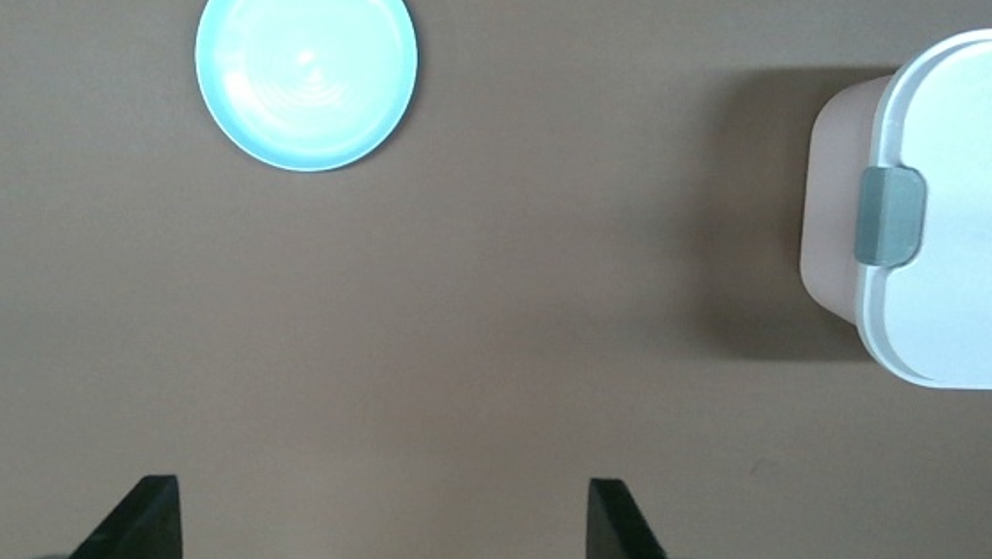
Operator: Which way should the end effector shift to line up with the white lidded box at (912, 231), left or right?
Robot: I'd say right.
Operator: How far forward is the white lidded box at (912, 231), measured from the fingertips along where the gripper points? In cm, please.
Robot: 28.9 centimetres.
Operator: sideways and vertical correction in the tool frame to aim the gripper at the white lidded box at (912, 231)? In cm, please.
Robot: It's 32.7 centimetres to the right and 5.3 centimetres up.
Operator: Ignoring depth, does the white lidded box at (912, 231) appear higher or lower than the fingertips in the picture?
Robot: The white lidded box at (912, 231) is higher in the picture.
